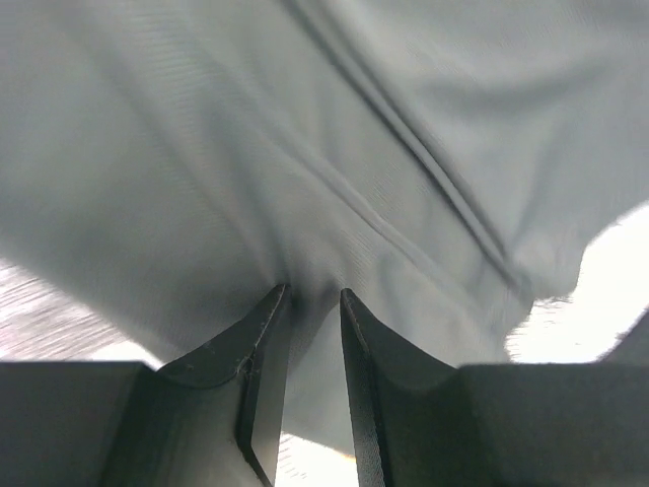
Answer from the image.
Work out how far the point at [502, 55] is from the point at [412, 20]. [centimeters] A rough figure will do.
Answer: Around 4 cm
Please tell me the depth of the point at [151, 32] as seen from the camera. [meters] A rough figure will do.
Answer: Around 0.10 m
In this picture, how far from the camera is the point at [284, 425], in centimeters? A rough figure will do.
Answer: Around 18 cm
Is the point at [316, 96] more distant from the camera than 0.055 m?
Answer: Yes
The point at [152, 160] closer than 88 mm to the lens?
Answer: No
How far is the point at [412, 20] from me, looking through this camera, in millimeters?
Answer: Around 126 mm
